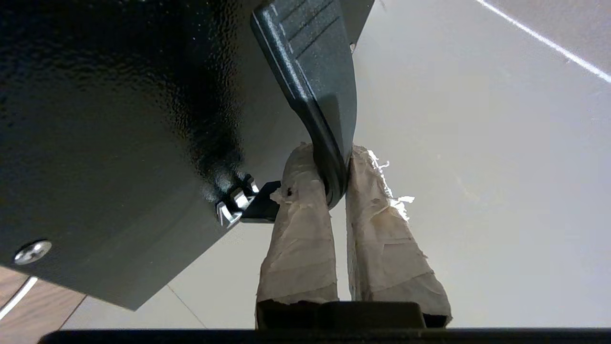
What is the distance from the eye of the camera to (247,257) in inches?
15.89

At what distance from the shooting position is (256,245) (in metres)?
0.41

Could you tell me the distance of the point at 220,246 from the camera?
41.7 centimetres

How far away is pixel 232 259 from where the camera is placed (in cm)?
40.7

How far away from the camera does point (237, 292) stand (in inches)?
15.77
